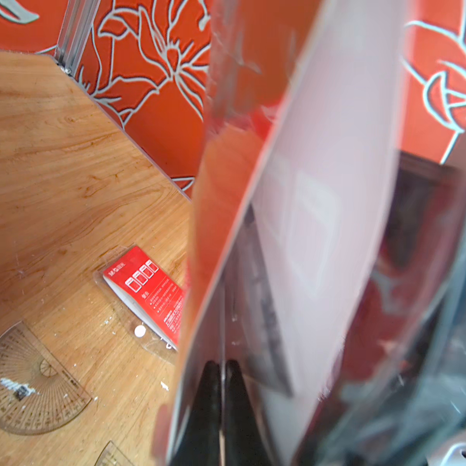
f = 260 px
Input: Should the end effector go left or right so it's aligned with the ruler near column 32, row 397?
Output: left
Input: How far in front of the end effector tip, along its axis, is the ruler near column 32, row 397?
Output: approximately 77 millimeters
